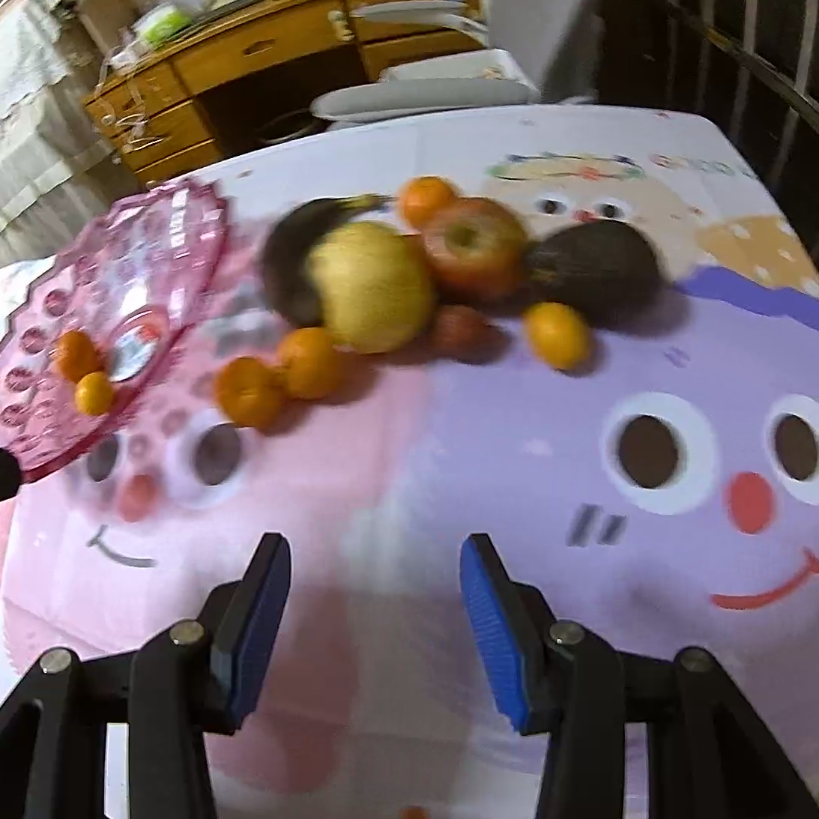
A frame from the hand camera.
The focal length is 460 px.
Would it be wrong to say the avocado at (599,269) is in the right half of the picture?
no
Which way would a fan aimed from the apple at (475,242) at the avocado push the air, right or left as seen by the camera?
right
